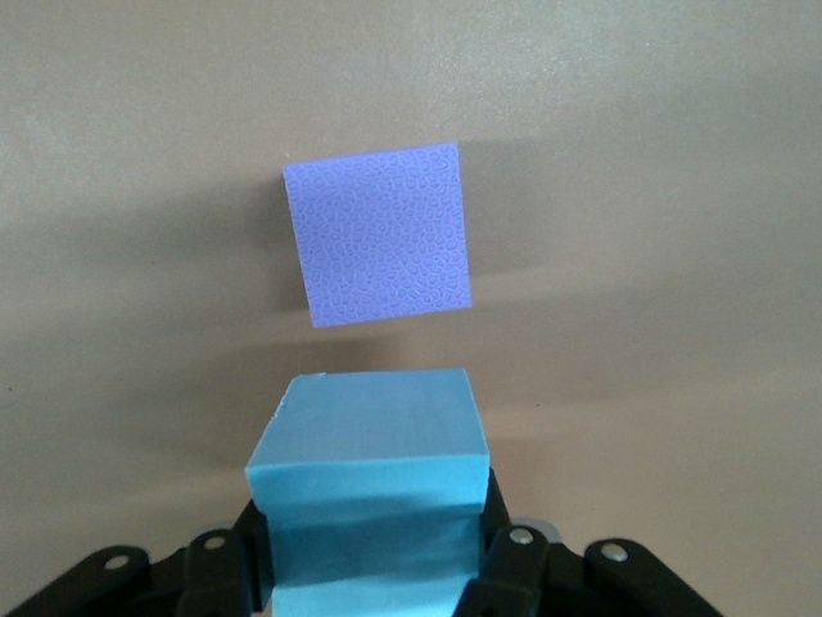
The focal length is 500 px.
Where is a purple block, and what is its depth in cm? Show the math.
Position in the image: (378, 217)
Edge pixels: (298, 246), (464, 224)
Apparent span = sqrt((464 - 298)^2 + (246 - 224)^2) = 167 px
True span: about 5.9 cm
Distance from the camera = focal length * true span / apparent span = 500 * 5.9 / 167 = 17.7 cm
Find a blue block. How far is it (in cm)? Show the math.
Position in the image: (366, 469)
Edge pixels: (253, 494), (486, 491)
Apparent span = sqrt((486 - 253)^2 + (494 - 491)^2) = 233 px
True span: about 5.8 cm
Distance from the camera = focal length * true span / apparent span = 500 * 5.8 / 233 = 12.4 cm
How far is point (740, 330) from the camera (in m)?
0.261
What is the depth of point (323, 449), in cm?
12.7
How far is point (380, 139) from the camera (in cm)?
22.2
